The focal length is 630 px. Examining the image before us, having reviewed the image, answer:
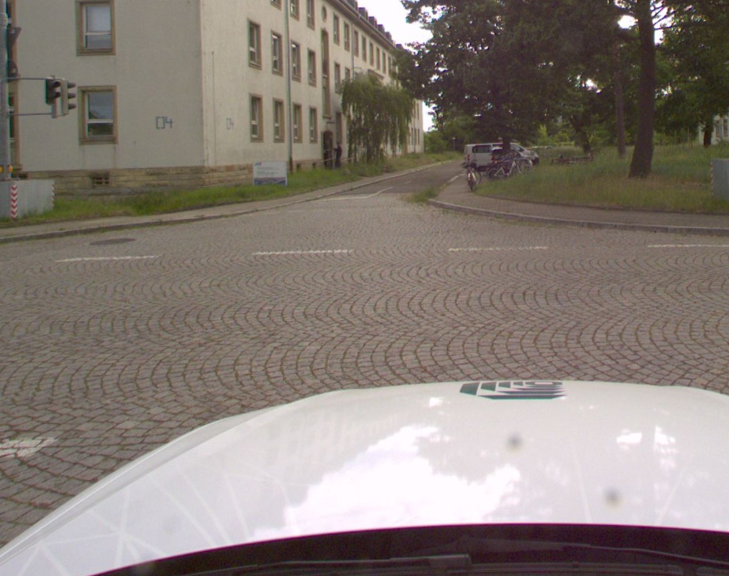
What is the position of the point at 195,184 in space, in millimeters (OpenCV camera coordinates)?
(-6299, -4085, 26072)

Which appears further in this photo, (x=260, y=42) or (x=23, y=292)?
(x=260, y=42)

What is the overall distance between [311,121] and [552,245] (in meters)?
31.0

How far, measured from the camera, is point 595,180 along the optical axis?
17.4 m

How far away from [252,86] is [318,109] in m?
10.5

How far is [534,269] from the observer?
737cm

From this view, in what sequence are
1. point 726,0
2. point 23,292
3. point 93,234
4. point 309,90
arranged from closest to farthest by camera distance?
point 23,292
point 93,234
point 726,0
point 309,90

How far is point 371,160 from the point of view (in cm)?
4415

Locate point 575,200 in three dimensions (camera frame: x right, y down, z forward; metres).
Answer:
(5.10, -1.97, 14.48)

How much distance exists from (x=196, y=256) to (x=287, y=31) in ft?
88.6

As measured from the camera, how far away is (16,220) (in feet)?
55.3

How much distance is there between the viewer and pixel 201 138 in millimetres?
25814

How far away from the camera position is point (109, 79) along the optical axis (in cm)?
2607

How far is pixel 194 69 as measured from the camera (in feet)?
82.8

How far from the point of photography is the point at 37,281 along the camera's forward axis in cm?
914

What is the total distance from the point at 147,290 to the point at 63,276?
195 centimetres

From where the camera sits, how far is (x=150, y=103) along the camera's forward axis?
2588cm

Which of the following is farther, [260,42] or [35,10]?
[260,42]

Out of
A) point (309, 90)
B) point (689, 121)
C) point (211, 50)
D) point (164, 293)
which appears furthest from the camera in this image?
point (689, 121)

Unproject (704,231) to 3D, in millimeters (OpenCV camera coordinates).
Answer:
(5995, -863, 10214)

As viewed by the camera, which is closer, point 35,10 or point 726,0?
point 726,0

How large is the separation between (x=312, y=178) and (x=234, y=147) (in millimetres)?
3510

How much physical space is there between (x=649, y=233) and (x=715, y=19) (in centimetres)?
952
